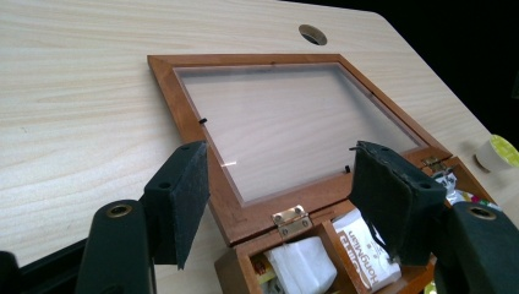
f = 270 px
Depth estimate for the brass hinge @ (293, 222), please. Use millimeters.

168 millimeters.

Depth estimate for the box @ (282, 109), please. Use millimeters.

294 millimeters.

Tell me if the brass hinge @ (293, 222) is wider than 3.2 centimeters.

No.

